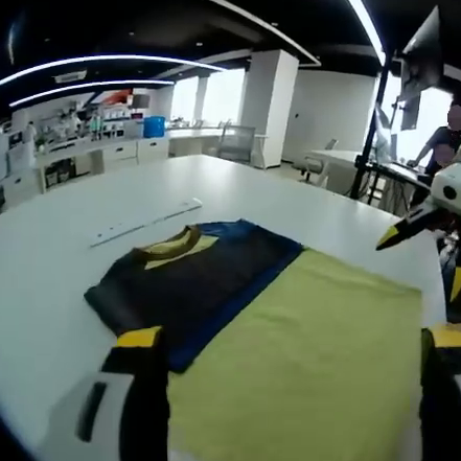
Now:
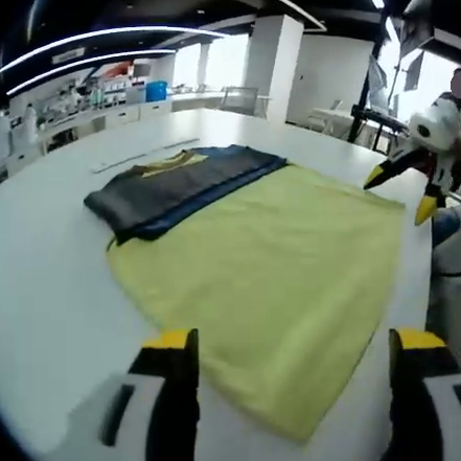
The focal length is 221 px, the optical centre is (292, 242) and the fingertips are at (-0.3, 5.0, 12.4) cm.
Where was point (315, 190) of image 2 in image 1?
[335, 287]
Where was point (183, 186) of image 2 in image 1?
[196, 292]
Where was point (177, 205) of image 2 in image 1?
[194, 325]
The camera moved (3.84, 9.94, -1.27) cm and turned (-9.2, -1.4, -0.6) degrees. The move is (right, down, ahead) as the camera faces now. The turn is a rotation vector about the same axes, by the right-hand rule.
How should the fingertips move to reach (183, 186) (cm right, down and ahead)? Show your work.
Same point in image 1: (196, 292)
Lens distortion: too large to triangulate
Depth ≈ 28.0 cm
Right of the camera ≈ -15.6 cm
Down from the camera ≈ -7.9 cm
From the fingertips = (right, down, depth) - fingertips = (-15.6, -7.9, 28.0) - (-0.3, 5.0, 12.4) = (-15.3, -12.9, 15.6) cm
Is that point where the fingertips would close? no
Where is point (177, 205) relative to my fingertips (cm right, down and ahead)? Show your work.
Same point in image 1: (194, 325)
Lens distortion: too large to triangulate
Depth ≈ 24.4 cm
Right of the camera ≈ -14.3 cm
Down from the camera ≈ -4.5 cm
From the fingertips = (right, down, depth) - fingertips = (-14.3, -4.5, 24.4) - (-0.3, 5.0, 12.4) = (-14.0, -9.5, 12.0) cm
Is that point where the fingertips would close? no
